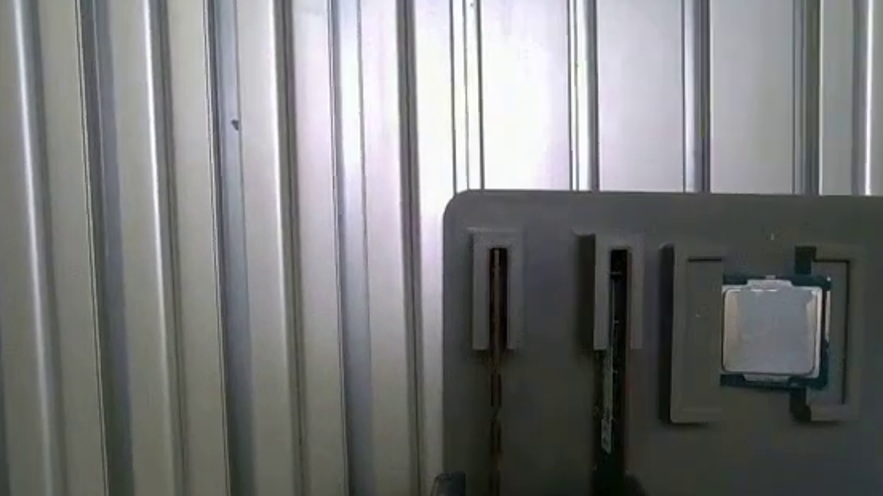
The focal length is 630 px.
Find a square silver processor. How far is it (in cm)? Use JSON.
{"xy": [773, 316], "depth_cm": 20.3}
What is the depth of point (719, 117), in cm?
21.4
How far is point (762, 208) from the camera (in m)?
0.209
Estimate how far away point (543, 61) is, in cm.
20.9
